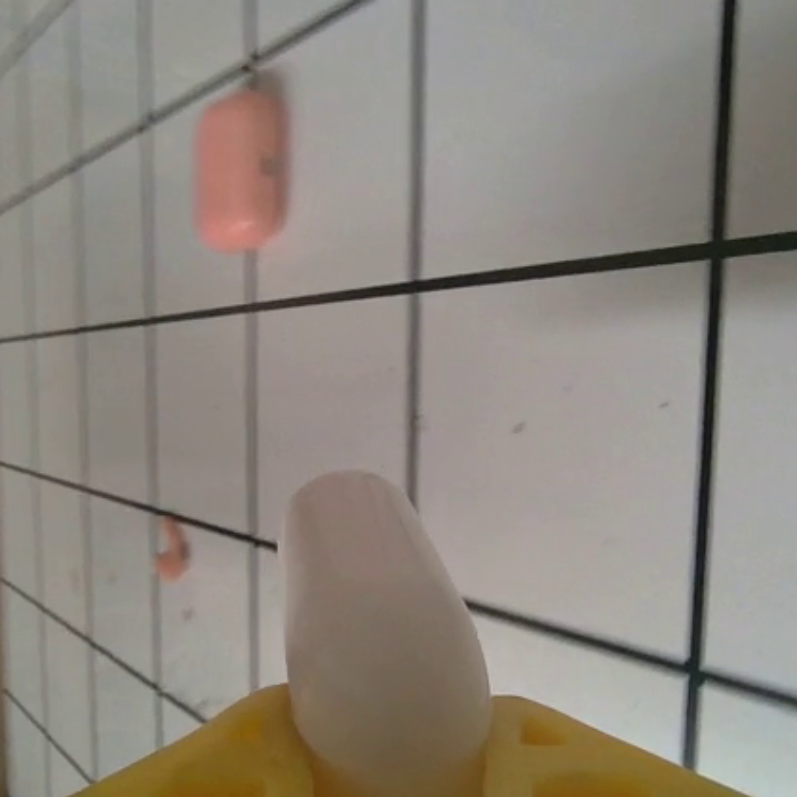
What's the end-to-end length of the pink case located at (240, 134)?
5.9cm
